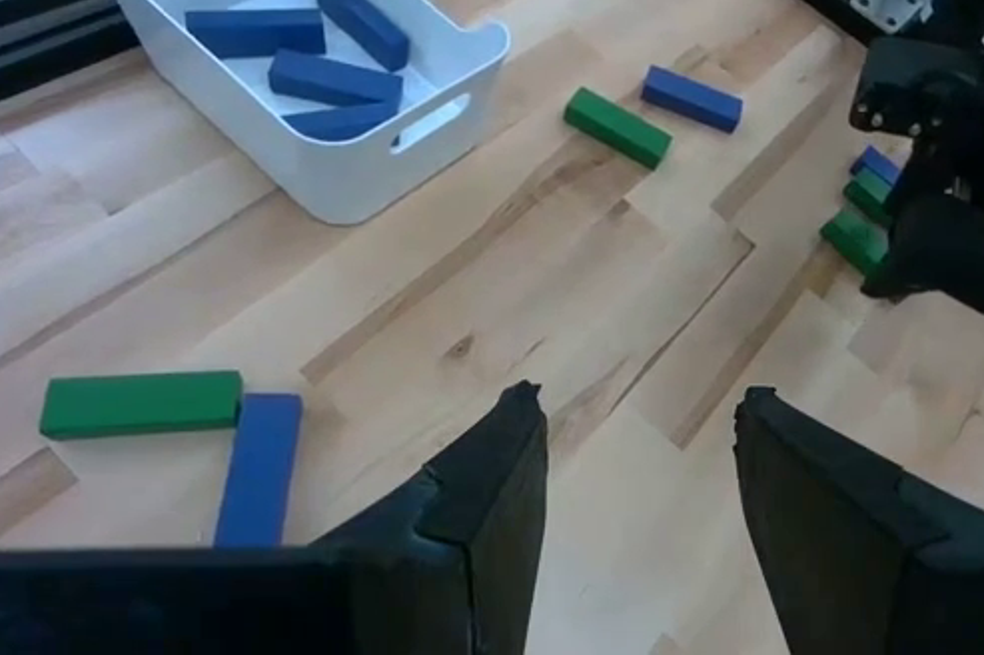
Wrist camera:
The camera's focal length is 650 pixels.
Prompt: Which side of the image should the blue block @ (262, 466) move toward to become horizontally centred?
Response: Right.

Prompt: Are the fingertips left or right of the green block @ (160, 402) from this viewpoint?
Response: Right.

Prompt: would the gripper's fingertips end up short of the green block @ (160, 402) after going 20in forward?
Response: No.

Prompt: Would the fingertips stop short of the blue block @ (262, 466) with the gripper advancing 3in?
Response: Yes.

